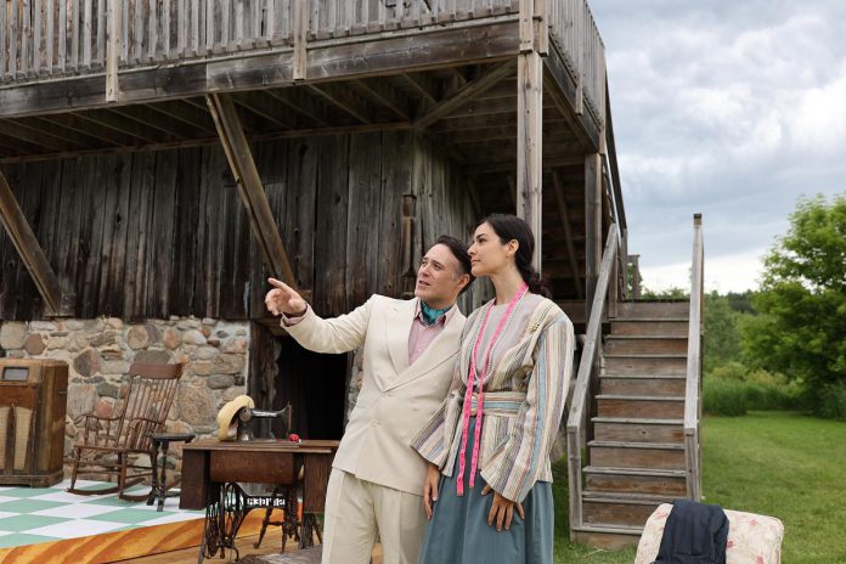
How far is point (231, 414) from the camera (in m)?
5.086
